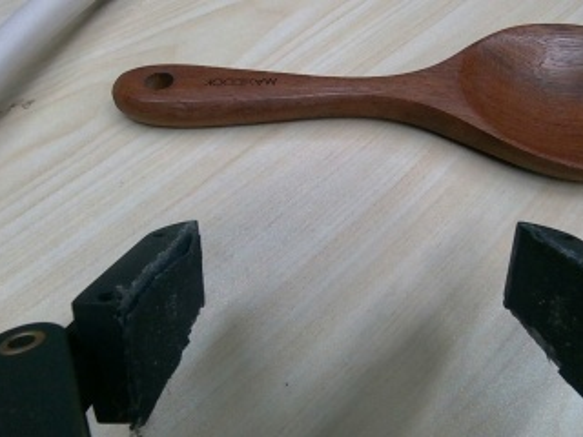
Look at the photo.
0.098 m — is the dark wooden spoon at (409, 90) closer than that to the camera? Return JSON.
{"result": false}
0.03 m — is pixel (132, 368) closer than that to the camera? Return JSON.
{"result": false}
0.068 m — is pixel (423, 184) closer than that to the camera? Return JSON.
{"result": false}
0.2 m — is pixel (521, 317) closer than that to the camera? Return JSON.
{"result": true}
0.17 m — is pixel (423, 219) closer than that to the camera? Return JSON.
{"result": true}
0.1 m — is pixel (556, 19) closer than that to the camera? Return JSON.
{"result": false}
